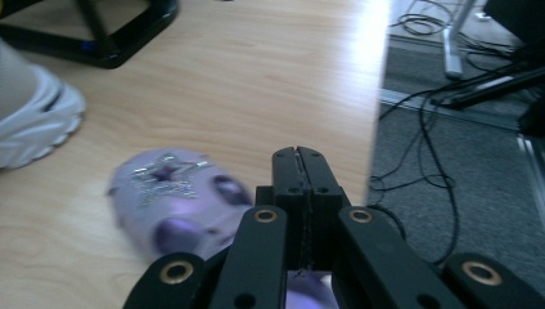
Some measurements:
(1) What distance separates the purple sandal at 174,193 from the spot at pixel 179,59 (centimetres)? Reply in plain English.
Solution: Roughly 22.3 cm.
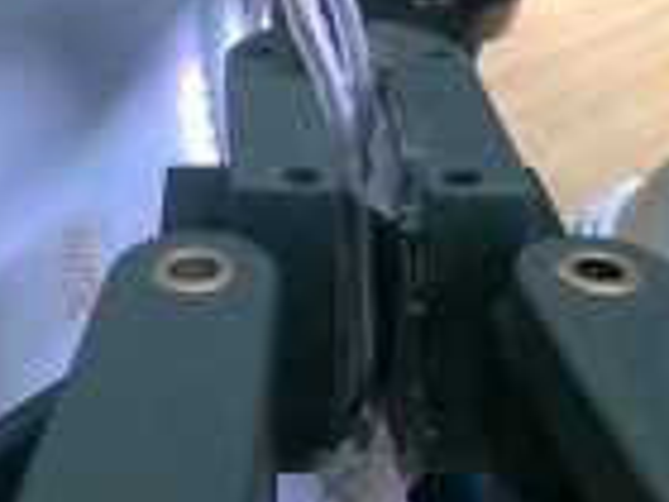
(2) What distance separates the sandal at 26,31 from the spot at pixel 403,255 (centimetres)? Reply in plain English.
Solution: Roughly 6.7 cm.
